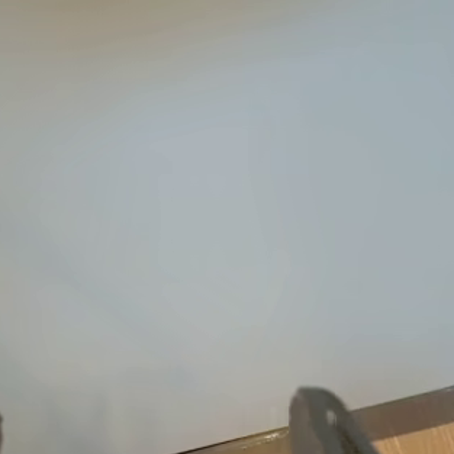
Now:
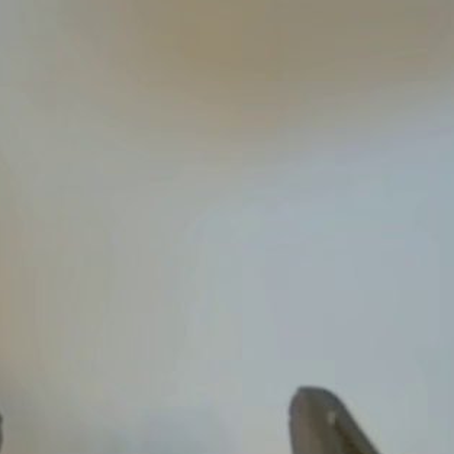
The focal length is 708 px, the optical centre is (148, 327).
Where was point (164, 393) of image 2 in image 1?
[54, 318]
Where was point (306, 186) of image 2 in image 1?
[130, 71]
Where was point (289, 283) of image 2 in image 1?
[143, 178]
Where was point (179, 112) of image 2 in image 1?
out of view
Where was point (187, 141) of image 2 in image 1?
out of view
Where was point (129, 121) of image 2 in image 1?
out of view
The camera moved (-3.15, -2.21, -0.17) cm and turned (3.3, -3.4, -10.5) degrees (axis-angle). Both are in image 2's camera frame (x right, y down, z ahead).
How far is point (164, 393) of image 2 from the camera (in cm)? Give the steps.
Same point in image 1: (54, 318)
Lens distortion: small
Corrected for the turn = (54, 318) rotated by (-3.3, 3.4, 10.5) degrees = (96, 345)
Disparity in x = 96 - 164 = -68 px
Pixels from centre = 96 - 148 = -52 px
Depth = (focal length · move right - pixels from centre · move ahead) / disparity = (708 · (-3.15) - (-52) · (-0.17)) / (-68) = (-2230.2 - 8.84) / (-68) = -2239.04 / (-68) = 32.9 cm
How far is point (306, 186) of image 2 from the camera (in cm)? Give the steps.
Same point in image 1: (130, 71)
Lens distortion: small
Corrected for the turn = (130, 71) rotated by (-3.3, 3.4, 10.5) degrees = (214, 120)
Disparity in x = 214 - 306 = -92 px
Pixels from centre = 214 - 148 = 66 px
Depth = (focal length · move right - pixels from centre · move ahead) / disparity = (708 · (-3.15) - 66 · (-0.17)) / (-92) = (-2230.2 - (-11.22)) / (-92) = -2218.98 / (-92) = 24.1 cm
